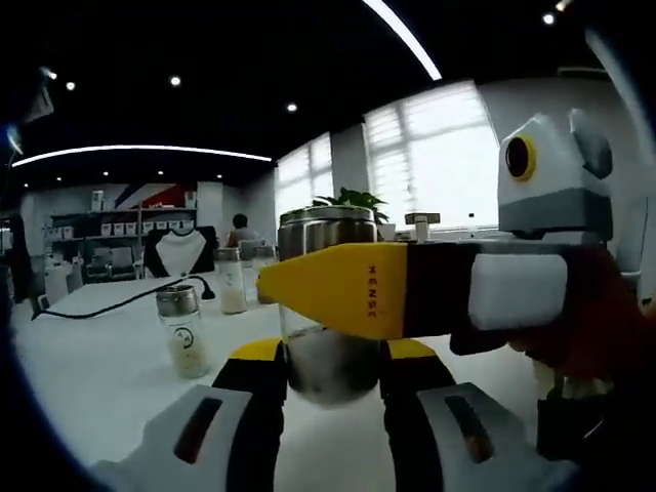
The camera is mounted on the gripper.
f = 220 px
Question: What's the distance from my viewpoint to the spot at pixel <222, 219>? Answer in a sentence.
Answer: It's 4.74 m away.

Question: What's the distance from my viewpoint to the spot at pixel <203, 212>? Answer in a sentence.
Answer: It's 4.37 m away.

Question: What's the distance from my viewpoint to the spot at pixel <176, 193>? Answer in a sentence.
Answer: It's 3.97 m away.

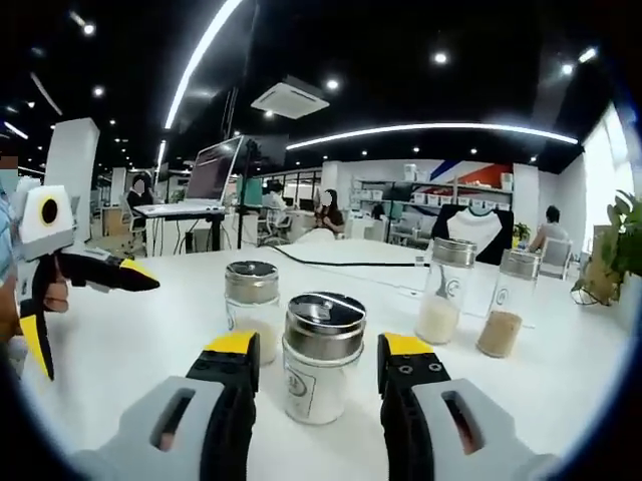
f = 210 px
Question: What's the distance from my viewpoint to the spot at pixel <439, 330>? Answer in a sentence.
Answer: It's 0.20 m away.

Question: What's the distance from my viewpoint to the spot at pixel <441, 389>? Answer in a sentence.
Answer: It's 0.05 m away.

Question: What's the distance from my viewpoint to the spot at pixel <299, 201>? Answer in a sentence.
Answer: It's 5.80 m away.

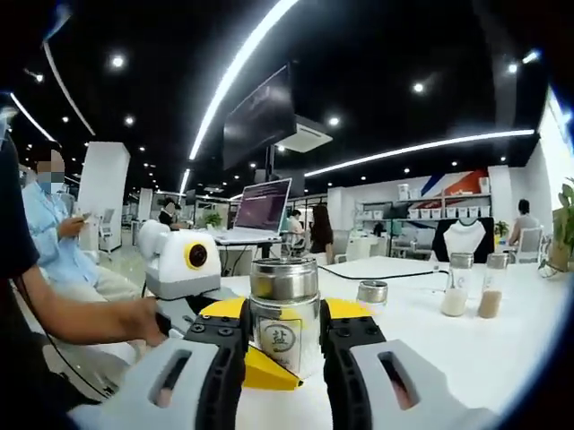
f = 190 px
Question: What's the distance from my viewpoint to the spot at pixel <213, 178>? Answer in a sentence.
Answer: It's 5.20 m away.

Question: What's the distance from my viewpoint to the spot at pixel <300, 340>? Answer in a sentence.
Answer: It's 0.09 m away.

Question: What's the distance from my viewpoint to the spot at pixel <181, 200>? Answer in a sentence.
Answer: It's 5.22 m away.

